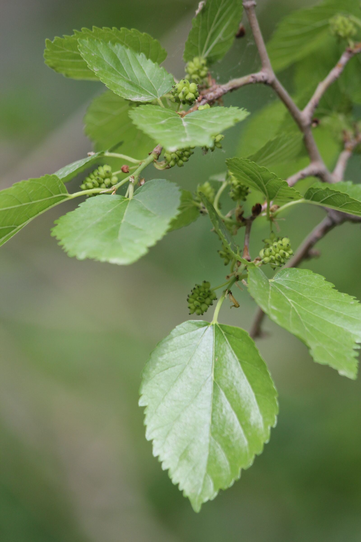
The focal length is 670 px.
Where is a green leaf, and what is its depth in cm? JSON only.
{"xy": [207, 407], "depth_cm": 22.0}
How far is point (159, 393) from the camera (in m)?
0.224
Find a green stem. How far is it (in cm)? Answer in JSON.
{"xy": [222, 300], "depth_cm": 23.6}
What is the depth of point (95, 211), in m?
0.214
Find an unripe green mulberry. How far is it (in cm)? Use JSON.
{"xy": [99, 179], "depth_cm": 23.7}
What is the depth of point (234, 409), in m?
0.220
